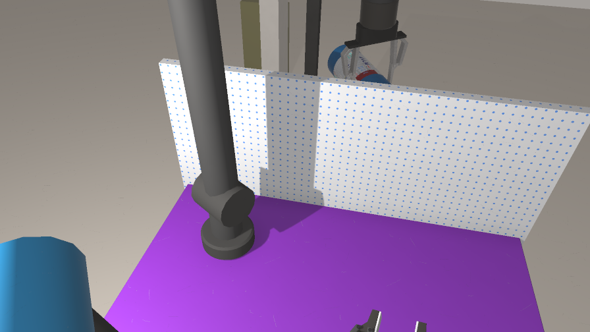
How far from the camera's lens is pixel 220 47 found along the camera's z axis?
21.98 inches

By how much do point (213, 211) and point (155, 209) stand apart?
3.823 ft

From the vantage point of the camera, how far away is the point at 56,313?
0.234 metres

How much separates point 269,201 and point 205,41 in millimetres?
445

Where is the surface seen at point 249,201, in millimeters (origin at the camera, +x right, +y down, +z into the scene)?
(-81, 62, 734)

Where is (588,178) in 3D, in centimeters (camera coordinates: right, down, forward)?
(139.2, 5.8, 197.8)

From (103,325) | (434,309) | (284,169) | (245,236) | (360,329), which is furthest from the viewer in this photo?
(284,169)

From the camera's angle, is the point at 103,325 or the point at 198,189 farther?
the point at 198,189

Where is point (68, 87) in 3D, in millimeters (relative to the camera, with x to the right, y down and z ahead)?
(-1398, -485, 2568)

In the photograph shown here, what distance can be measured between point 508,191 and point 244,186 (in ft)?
1.587

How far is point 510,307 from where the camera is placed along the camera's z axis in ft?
2.338

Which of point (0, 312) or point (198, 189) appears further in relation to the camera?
point (198, 189)

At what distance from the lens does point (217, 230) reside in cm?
76.1

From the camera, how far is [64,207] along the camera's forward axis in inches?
69.85

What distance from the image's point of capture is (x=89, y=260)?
156.2 centimetres

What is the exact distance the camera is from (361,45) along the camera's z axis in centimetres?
86.1

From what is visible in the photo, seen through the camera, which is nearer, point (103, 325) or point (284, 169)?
point (103, 325)

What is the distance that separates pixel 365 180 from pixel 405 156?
0.098 meters

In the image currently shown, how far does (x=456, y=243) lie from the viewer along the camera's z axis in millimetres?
821

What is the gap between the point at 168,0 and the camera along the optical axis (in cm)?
50.2

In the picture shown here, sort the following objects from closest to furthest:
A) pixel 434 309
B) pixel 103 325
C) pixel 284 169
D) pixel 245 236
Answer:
pixel 103 325
pixel 434 309
pixel 245 236
pixel 284 169

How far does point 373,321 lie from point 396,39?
0.597 m

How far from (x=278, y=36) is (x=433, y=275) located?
177.0 cm
